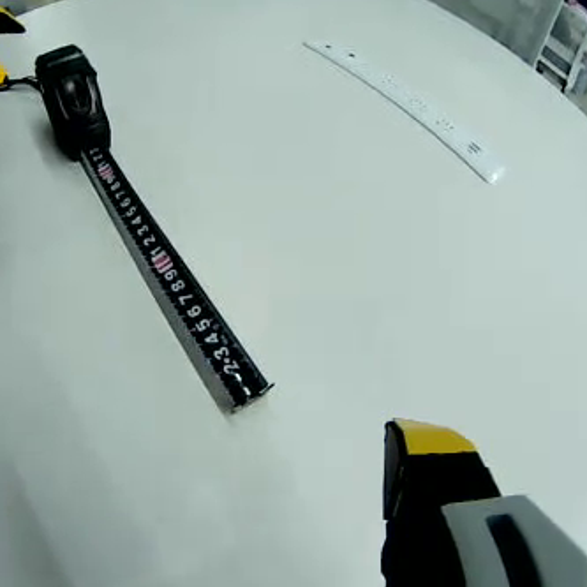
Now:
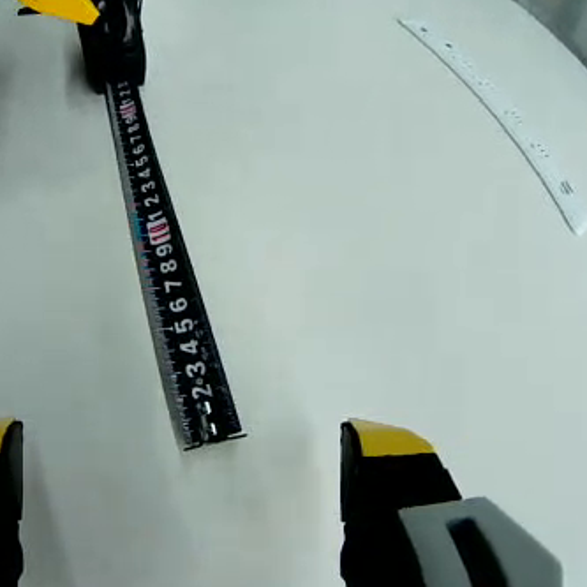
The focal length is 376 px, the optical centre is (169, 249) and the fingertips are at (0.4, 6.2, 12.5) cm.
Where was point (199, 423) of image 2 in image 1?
[237, 389]
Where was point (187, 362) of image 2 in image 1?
[214, 349]
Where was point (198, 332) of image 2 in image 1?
[215, 326]
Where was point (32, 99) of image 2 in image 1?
[14, 174]
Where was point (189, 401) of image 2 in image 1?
[224, 376]
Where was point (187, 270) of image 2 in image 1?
[194, 285]
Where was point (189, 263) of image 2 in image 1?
[194, 279]
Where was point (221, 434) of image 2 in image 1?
[254, 392]
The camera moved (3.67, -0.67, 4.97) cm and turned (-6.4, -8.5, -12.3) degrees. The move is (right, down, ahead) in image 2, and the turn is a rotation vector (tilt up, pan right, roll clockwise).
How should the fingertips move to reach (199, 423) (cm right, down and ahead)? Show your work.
In image 1: (237, 389)
Lens distortion: large, but it mostly cancels out here
Corrected for the turn = (237, 389) rotated by (6.4, 8.5, 12.3) degrees = (265, 364)
Shift in x = 265 - 199 = 66 px
Pixels from centre = 265 - 169 = 96 px
Depth = (focal length · move right - pixels from centre · move ahead) / shift = (376 · 3.67 - 96 · 4.97) / 66 = (1379.92 - 477.12) / 66 = 902.8 / 66 = 13.7 cm
Right of the camera ≈ 1.2 cm
Down from the camera ≈ 6.9 cm
From the fingertips = (right, down, depth) - fingertips = (1.2, 6.9, 13.7) - (0.4, 6.2, 12.5) = (0.8, 0.7, 1.2) cm
Would closing now pinch that exact spot? maybe
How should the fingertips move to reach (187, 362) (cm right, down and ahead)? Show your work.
In image 1: (214, 349)
Lens distortion: small
Corrected for the turn = (214, 349) rotated by (6.4, 8.5, 12.3) degrees = (252, 320)
Shift in x = 252 - 187 = 65 px
Pixels from centre = 252 - 169 = 83 px
Depth = (focal length · move right - pixels from centre · move ahead) / shift = (376 · 3.67 - 83 · 4.97) / 65 = (1379.92 - 412.51) / 65 = 967.41 / 65 = 14.9 cm
Right of the camera = (x - centre x) · depth / focal length = (187 - 169) · 14.9 / 376 = 0.7 cm
Down from the camera = (y - centre y) · depth / focal length = (362 - 249) · 14.9 / 376 = 4.5 cm
From the fingertips = (right, down, depth) - fingertips = (0.7, 4.5, 14.9) - (0.4, 6.2, 12.5) = (0.3, -1.7, 2.4) cm
Would closing now pinch that exact spot? no
